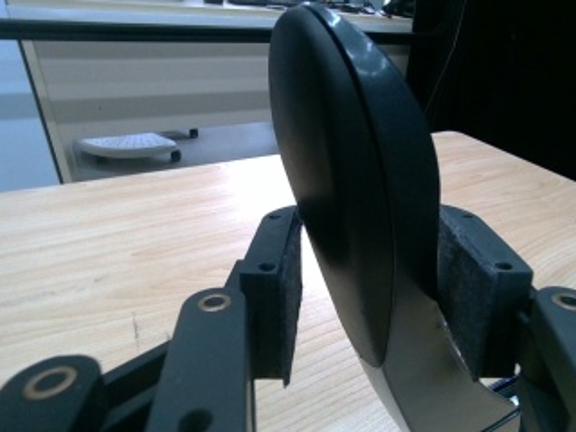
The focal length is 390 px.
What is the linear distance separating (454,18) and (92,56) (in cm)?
119.8

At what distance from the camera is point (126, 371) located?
0.066m

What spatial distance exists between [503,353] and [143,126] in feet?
4.985

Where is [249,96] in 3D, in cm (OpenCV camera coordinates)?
(-14.9, -47.4, 156.1)

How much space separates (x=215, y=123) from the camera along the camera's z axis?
5.135ft

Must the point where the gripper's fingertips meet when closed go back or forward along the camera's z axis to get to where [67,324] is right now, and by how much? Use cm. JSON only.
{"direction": "forward", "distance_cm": 19.9}

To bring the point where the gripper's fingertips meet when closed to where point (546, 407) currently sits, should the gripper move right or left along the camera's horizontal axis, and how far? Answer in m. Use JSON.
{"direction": "right", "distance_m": 0.020}

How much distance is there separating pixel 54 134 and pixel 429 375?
4.825 feet

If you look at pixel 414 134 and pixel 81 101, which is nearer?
pixel 414 134

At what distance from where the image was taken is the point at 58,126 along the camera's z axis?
131.3 centimetres

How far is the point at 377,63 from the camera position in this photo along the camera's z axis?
7.3cm

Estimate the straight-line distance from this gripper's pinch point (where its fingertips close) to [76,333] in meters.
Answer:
0.272

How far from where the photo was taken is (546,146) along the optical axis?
1.243 metres

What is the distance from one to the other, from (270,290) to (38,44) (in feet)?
4.594

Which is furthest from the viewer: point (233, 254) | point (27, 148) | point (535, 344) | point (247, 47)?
point (247, 47)

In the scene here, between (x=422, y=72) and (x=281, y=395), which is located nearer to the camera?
(x=281, y=395)

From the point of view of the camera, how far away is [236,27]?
109.7 centimetres

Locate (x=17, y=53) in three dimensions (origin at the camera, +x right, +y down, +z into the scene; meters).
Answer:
(-0.739, -0.448, 1.136)

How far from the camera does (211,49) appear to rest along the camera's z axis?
1.399 m

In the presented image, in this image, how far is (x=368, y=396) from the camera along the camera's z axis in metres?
0.258

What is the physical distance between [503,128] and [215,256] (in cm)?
138.7

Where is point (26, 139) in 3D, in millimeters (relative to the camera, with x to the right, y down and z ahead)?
(-785, -231, 1246)

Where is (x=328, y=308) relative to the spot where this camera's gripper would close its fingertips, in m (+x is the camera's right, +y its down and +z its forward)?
(0.014, 0.072, 0.218)

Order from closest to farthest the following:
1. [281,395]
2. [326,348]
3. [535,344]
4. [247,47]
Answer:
[535,344], [281,395], [326,348], [247,47]

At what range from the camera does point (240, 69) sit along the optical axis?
1.482 metres

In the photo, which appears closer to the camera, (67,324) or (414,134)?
(414,134)

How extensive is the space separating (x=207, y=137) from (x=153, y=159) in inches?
15.99
